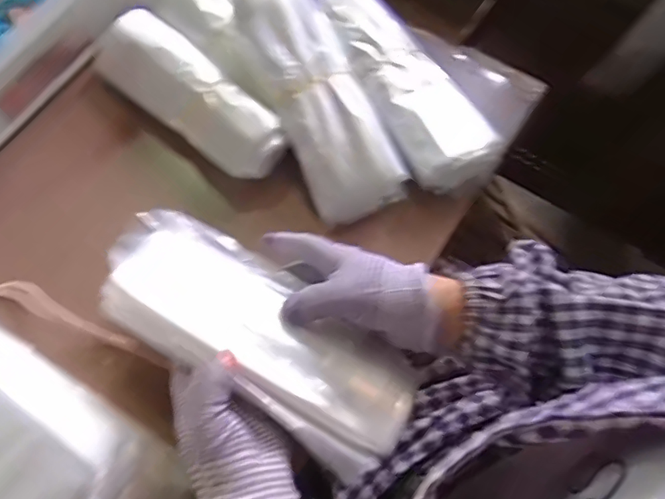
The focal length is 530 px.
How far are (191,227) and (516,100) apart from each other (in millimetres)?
359

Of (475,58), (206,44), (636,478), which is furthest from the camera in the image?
(475,58)

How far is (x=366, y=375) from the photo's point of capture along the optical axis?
1.243 ft

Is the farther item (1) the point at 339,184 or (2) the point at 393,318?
(1) the point at 339,184

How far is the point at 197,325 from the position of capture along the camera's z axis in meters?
0.364

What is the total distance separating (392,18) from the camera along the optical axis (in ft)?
1.736

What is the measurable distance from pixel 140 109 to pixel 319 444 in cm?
35.7

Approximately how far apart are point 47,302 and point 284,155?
0.241m

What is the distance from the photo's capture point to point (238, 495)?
0.986 feet

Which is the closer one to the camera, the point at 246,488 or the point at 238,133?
the point at 246,488

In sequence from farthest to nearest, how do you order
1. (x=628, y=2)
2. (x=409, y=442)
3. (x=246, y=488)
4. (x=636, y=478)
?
(x=628, y=2), (x=409, y=442), (x=246, y=488), (x=636, y=478)

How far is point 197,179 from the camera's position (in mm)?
488

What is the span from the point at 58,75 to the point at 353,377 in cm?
41.6

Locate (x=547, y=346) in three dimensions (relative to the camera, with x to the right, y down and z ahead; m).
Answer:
(0.131, 0.061, 0.350)

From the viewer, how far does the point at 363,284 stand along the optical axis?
1.165 feet

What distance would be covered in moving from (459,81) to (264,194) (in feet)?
0.806

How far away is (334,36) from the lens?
502 millimetres

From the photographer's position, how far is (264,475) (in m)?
0.319

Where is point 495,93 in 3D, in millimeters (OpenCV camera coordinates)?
(162, -160, 568)

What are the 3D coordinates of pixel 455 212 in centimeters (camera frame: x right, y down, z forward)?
(10.7, -3.4, 49.9)

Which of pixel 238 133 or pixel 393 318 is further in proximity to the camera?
pixel 238 133

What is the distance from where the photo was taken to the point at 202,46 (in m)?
0.513

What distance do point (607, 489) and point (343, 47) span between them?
0.414 meters
